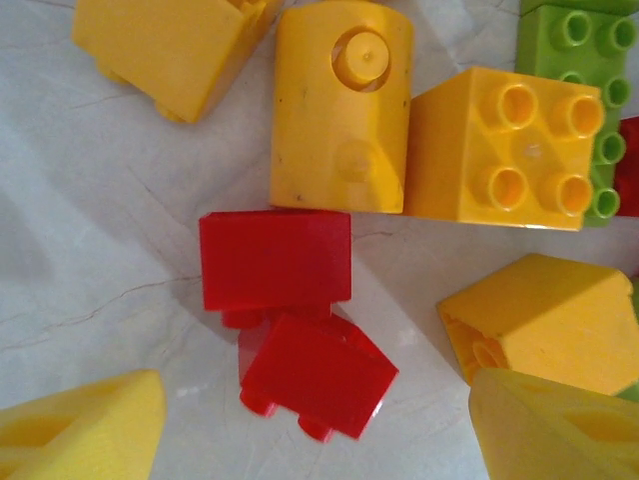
Operator: From the camera's view, does putting your hand on the right side of the red lego at x=272, y=259 and pushing move the red lego at x=272, y=259 toward the green lego at x=564, y=44?
A: no
B: yes
Robot: A
Operator: If the red lego at x=272, y=259 stays put and the green lego at x=564, y=44 is nudged so they touch, which way is the green lego at x=564, y=44 nudged, left or right, as the camera sees it?
A: right
B: left
Robot: B
Operator: If this photo were printed and then turned round through a half circle, which side would the yellow brick at x=500, y=140 be on, left or right?
A: right
B: left
Robot: B
Operator: Would shoving the yellow brick at x=500, y=140 leftward bring it closer to the middle of the picture?
A: no
B: yes
Robot: B
Operator: If rows were numbered upward starting from the bottom edge, which of the red lego at x=272, y=259 or the yellow brick at x=500, y=140 would be in a lower-numbered row?
A: the yellow brick
B: the red lego
Robot: B
